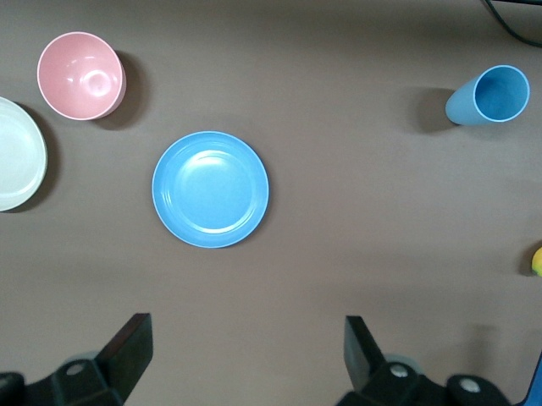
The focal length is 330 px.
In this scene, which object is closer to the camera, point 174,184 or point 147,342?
point 147,342

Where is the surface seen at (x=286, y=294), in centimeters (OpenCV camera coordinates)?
(2.4, 16.4, 59.2)

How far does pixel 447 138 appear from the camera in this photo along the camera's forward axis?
1.844 ft

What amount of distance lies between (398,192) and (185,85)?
0.413 metres

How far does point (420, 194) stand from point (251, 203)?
297 millimetres

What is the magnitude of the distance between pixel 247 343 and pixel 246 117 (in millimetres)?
409

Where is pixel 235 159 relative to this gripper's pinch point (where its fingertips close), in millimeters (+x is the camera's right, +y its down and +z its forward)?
(-54, -137, 404)

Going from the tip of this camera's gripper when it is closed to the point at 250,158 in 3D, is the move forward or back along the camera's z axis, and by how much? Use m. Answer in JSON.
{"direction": "forward", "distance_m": 0.399}

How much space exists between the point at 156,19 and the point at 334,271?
0.535 metres

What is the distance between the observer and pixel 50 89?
0.525m

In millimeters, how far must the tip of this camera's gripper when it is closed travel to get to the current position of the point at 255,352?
490

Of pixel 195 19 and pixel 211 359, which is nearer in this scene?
pixel 195 19

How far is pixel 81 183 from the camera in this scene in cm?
58.1

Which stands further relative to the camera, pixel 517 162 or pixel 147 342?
pixel 517 162

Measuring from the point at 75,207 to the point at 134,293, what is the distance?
18.8 centimetres

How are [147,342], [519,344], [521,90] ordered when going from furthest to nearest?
[519,344] > [521,90] > [147,342]

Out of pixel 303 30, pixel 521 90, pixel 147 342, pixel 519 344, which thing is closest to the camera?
pixel 147 342

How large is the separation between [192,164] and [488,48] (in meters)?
0.539

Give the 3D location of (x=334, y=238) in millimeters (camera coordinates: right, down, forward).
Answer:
(109, 60, 581)

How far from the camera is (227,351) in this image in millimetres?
604

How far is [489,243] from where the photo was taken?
576mm

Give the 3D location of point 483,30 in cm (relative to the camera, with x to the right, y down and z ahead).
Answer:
(35.2, -29.2, 54.5)

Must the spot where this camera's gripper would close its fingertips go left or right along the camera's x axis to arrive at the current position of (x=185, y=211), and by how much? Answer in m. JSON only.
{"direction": "left", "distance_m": 0.143}

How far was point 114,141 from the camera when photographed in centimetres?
57.4

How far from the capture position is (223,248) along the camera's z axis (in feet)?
1.927

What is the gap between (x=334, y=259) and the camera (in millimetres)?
585

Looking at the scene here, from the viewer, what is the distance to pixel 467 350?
1.954 feet
